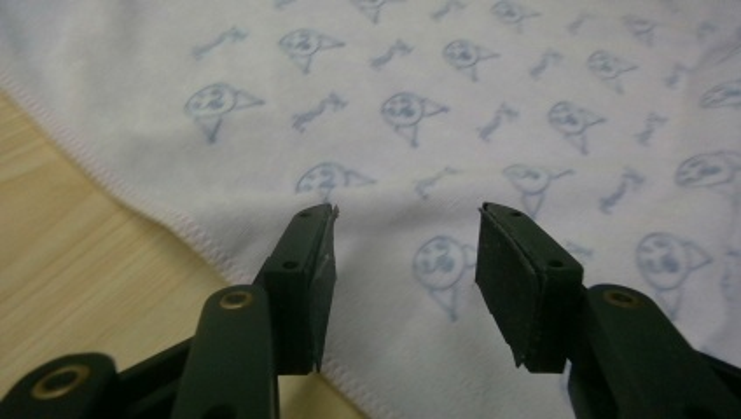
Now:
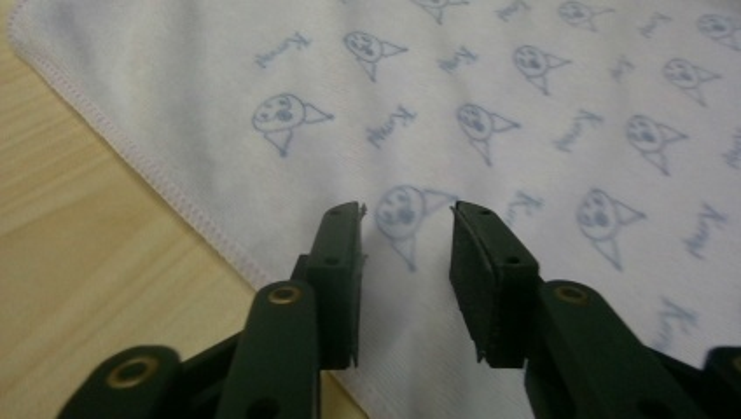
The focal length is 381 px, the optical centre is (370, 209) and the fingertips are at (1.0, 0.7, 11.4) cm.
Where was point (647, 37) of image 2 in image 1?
[574, 32]
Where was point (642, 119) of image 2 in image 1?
[566, 105]
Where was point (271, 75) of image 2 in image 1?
[206, 67]
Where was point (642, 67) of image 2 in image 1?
[567, 59]
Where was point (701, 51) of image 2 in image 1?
[623, 45]
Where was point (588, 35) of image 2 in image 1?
[518, 31]
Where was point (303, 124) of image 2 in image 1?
[233, 110]
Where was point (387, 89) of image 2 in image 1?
[319, 78]
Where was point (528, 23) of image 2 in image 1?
[461, 20]
